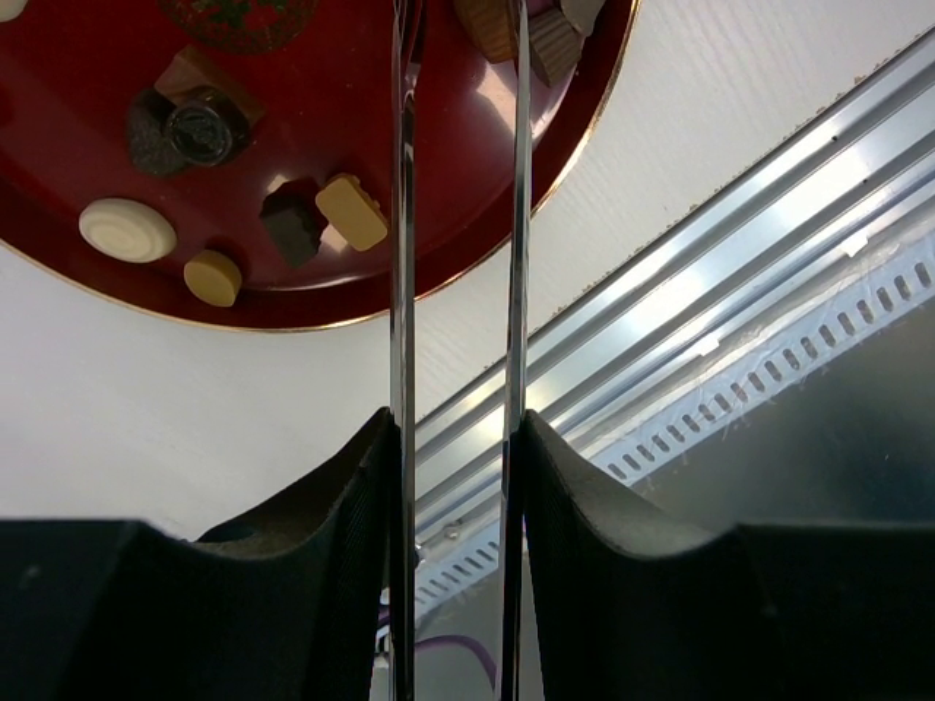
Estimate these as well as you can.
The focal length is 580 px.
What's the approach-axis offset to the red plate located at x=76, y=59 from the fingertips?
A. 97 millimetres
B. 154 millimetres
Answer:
B
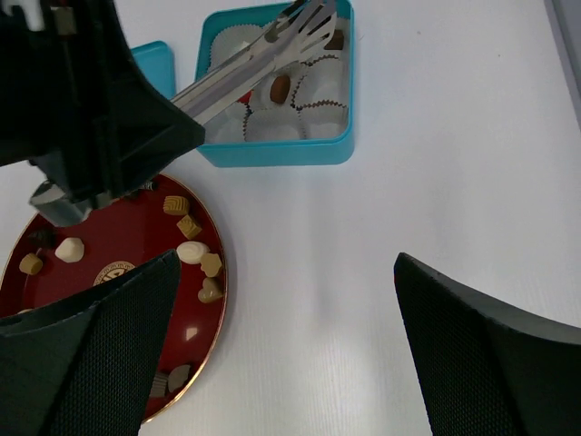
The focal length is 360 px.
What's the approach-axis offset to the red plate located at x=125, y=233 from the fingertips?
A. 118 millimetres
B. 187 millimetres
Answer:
B
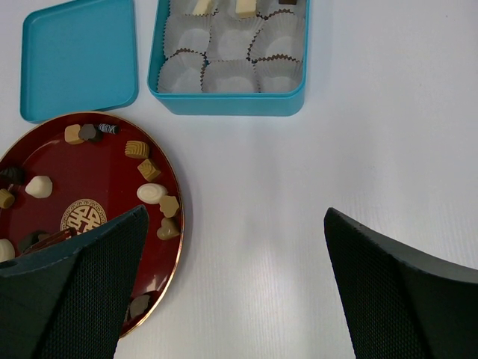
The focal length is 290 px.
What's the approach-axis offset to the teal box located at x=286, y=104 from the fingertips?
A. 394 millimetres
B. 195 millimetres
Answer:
B
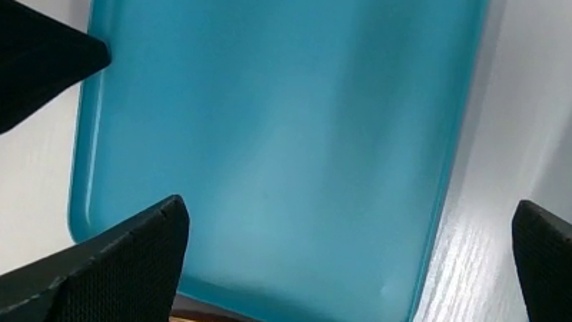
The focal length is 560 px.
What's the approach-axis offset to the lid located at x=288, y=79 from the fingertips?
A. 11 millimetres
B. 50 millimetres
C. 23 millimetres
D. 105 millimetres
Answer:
D
